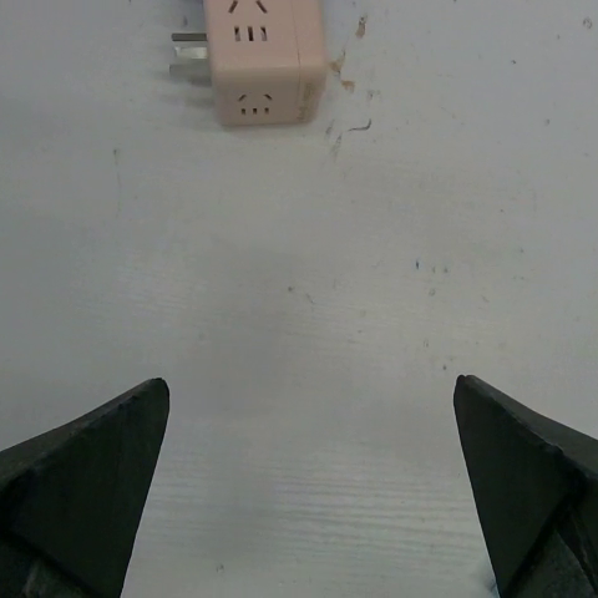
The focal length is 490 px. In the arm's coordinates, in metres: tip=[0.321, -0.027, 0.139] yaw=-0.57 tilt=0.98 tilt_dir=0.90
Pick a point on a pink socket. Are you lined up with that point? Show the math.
Pink socket: at (259, 56)
Going straight down, the gripper lands at: (288, 376)
Error right in the image ≈ -0.019 m
Error up in the image ≈ 0.153 m
Image right, in the arm's axes = (cos(yaw), sin(yaw)) = (cos(-0.57), sin(-0.57)) = (0.842, -0.540)
Image up, in the arm's axes = (-sin(yaw), cos(yaw)) = (0.540, 0.842)
Move = error right × image right + error up × image up = -0.019 × (0.842, -0.540) + 0.153 × (0.540, 0.842) = (0.067, 0.139) m
Goal = tip + move = (0.321, -0.027) + (0.067, 0.139) = (0.388, 0.112) m
Distance to move = √(0.067² + 0.139²) = 0.154 m
Lined up (within 0.02 m)? 0.154 ≥ 0.02, so no
